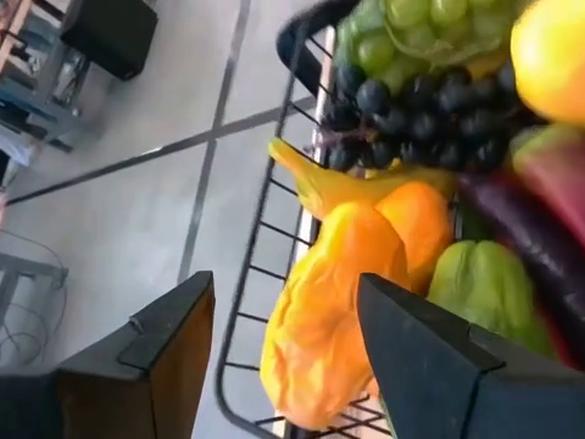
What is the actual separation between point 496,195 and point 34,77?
137.45 inches

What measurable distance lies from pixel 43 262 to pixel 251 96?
1998 mm

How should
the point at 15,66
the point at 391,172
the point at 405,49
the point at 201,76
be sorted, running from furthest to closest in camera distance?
the point at 15,66, the point at 201,76, the point at 391,172, the point at 405,49

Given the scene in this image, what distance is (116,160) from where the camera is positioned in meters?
2.768

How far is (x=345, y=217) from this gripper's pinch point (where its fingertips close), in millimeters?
65

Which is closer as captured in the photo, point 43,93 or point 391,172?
point 391,172

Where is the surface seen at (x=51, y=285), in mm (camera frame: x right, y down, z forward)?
(-1725, 476, 2665)

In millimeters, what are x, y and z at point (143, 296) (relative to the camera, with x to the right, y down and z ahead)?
(-779, 403, 1988)

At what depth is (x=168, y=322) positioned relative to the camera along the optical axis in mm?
72

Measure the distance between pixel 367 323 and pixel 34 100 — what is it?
3495 mm

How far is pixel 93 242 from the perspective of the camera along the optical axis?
100.30 inches

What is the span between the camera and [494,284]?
0.173 m

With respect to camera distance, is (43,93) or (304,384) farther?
(43,93)

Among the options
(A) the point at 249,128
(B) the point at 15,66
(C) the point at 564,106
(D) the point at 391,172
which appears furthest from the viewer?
(B) the point at 15,66

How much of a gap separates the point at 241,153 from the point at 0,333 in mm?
2239

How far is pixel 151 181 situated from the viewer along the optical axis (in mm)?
2357

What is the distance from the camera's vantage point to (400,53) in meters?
0.225

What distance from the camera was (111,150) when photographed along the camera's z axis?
9.453 ft

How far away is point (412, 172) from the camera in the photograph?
250 mm

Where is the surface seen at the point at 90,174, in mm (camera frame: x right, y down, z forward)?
(-1590, -351, 2973)

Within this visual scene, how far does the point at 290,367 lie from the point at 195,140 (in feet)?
7.157

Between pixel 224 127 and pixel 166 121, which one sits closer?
pixel 224 127

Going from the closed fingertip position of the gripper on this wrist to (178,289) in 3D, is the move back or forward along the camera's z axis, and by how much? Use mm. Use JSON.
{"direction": "back", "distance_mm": 20}

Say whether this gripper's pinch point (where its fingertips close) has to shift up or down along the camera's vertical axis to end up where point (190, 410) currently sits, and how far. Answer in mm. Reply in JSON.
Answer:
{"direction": "down", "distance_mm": 19}

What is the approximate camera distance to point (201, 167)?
82.16 inches

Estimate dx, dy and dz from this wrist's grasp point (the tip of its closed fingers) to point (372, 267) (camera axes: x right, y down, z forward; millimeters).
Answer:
(31, -1, 52)

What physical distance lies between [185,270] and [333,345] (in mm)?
1786
